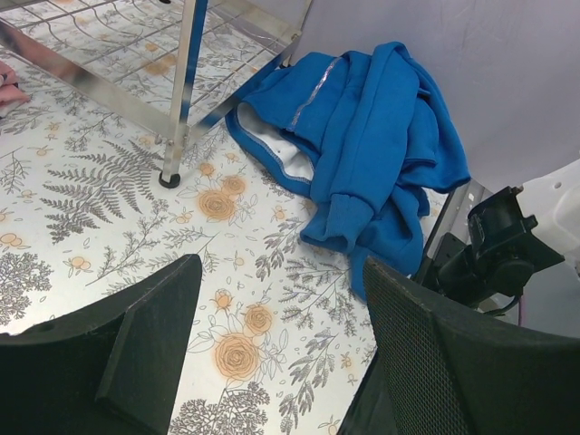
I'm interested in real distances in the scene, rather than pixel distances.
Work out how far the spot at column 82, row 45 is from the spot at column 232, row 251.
380 mm.
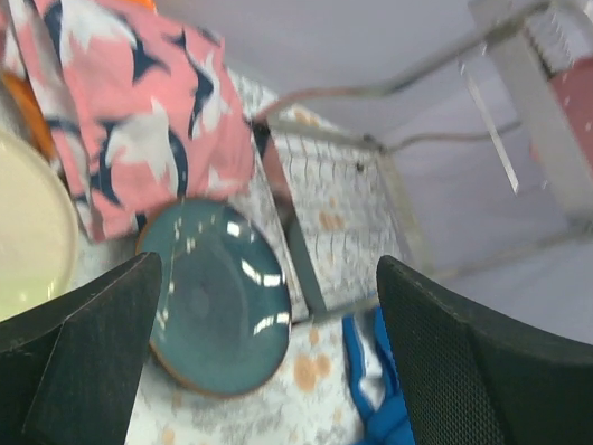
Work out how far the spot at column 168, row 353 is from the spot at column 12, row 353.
348 mm.
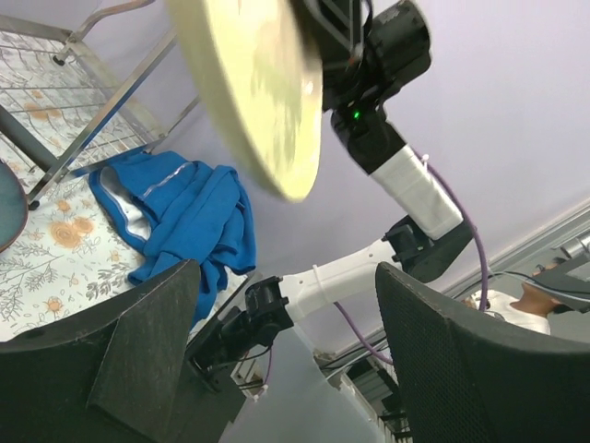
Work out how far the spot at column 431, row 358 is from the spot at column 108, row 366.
75 mm.
